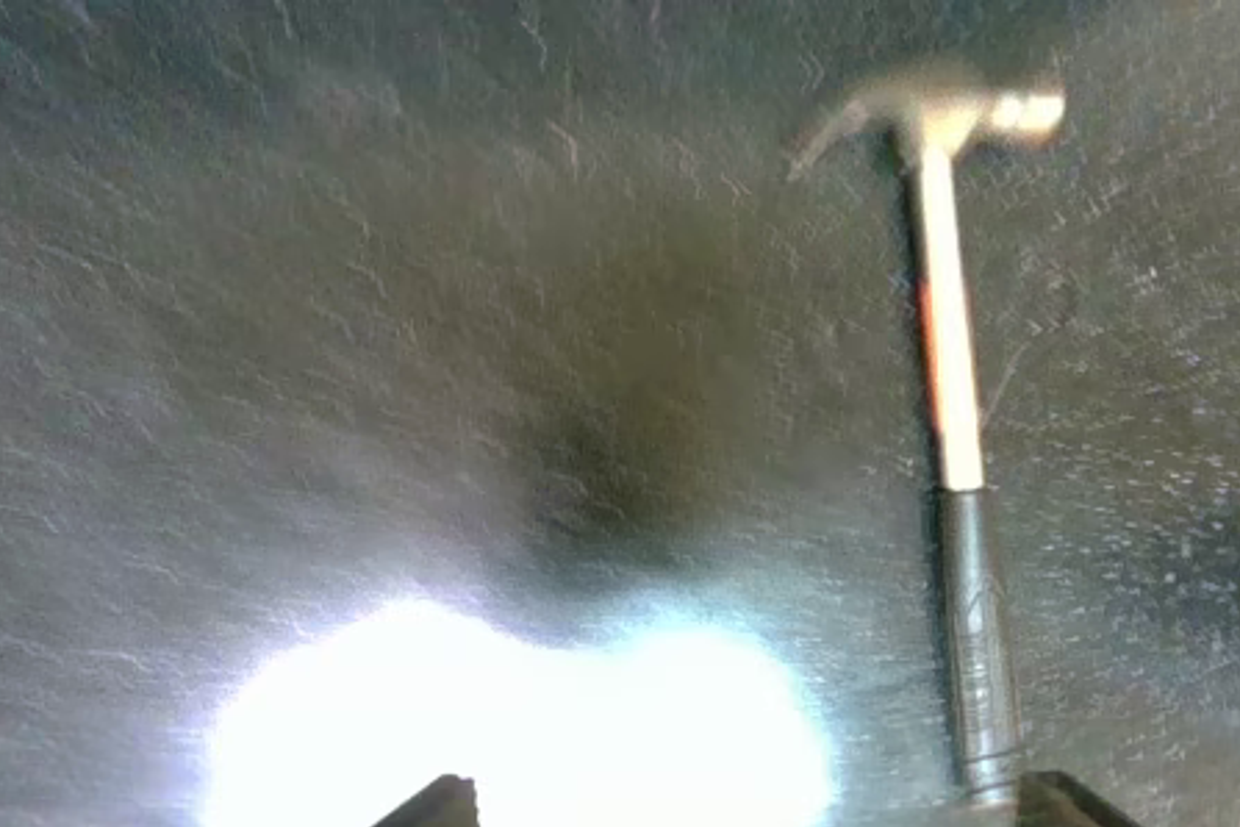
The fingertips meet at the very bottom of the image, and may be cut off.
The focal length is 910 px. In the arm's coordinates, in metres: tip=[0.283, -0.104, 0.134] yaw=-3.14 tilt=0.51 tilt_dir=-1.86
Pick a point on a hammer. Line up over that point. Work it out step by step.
Hammer: pixel (950, 417)
Where the gripper would land: (672, 629)
Error right in the image ≈ 0.069 m
Error up in the image ≈ 0.055 m
Image right, in the arm's axes = (cos(yaw), sin(yaw)) = (cos(-3.14), sin(-3.14)) = (-1.000, -0.002)
Image up, in the arm's axes = (-sin(yaw), cos(yaw)) = (0.002, -1.000)
Move = error right × image right + error up × image up = 0.069 × (-1.000, -0.002) + 0.055 × (0.002, -1.000) = (-0.069, -0.055) m
Goal = tip + move = (0.283, -0.104) + (-0.069, -0.055) = (0.214, -0.159) m
Length of the move = √((-0.069)² + (-0.055)²) = 0.088 m
Lined up before moving (within 0.02 m)? 0.088 ≥ 0.02, so no
